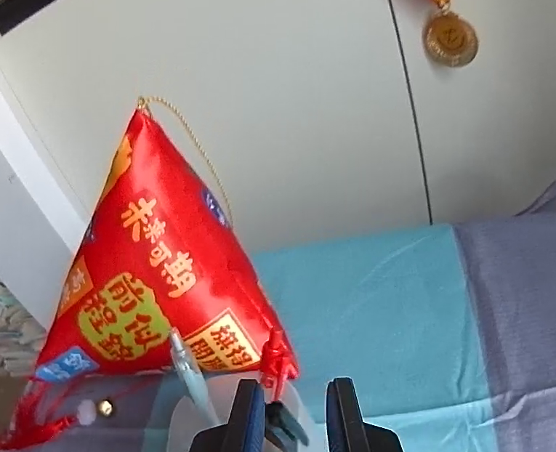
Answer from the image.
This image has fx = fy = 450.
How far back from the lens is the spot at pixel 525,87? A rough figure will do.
The depth is 47 cm.
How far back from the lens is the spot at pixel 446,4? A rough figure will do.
The depth is 41 cm.
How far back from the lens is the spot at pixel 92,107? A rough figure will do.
The depth is 57 cm.
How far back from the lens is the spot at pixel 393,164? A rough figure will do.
The depth is 57 cm.
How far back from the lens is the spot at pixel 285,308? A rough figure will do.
The depth is 37 cm.
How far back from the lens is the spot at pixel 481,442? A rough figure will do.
The depth is 22 cm.
